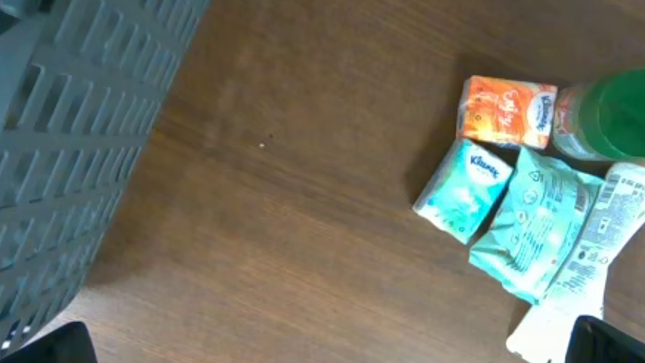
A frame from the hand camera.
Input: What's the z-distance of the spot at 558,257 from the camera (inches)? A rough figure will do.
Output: Approx. 15 inches
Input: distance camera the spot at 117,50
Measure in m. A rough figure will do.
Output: Approx. 0.25 metres
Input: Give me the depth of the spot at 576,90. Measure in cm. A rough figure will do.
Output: Approx. 37 centimetres
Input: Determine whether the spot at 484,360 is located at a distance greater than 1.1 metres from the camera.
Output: No
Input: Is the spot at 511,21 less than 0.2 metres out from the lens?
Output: No
